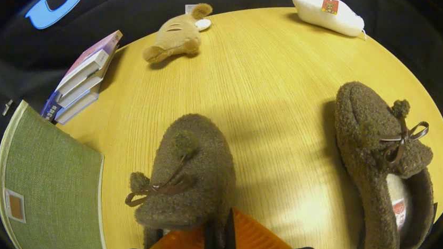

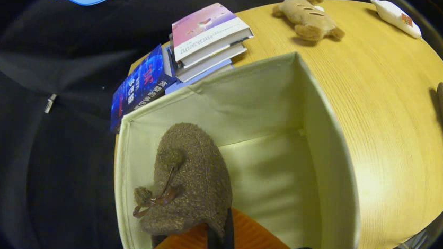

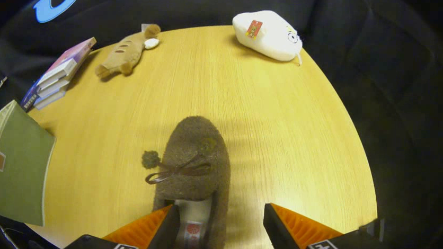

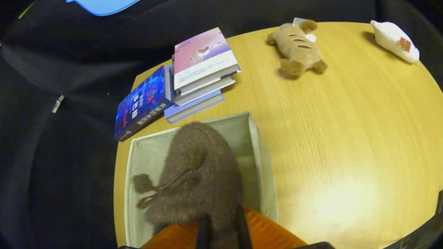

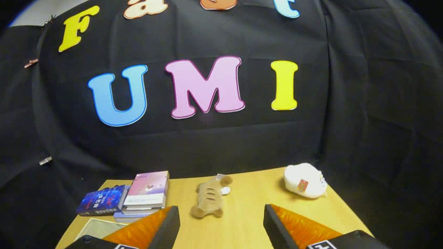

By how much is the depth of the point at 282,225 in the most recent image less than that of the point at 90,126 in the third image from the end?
7.9 inches
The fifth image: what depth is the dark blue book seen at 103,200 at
21.8 inches
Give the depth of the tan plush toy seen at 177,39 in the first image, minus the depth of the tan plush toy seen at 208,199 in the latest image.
-10.2 inches
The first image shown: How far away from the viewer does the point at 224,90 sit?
9.8 inches
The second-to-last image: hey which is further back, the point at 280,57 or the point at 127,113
The point at 127,113
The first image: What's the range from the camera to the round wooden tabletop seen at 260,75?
9.9 inches
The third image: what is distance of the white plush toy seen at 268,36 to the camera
12.8 inches
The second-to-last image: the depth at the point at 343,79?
13.5 inches
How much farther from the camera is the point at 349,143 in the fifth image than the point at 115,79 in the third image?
16.8 inches
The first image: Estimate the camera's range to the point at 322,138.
6.7 inches
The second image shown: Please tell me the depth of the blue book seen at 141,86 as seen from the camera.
16.0 inches
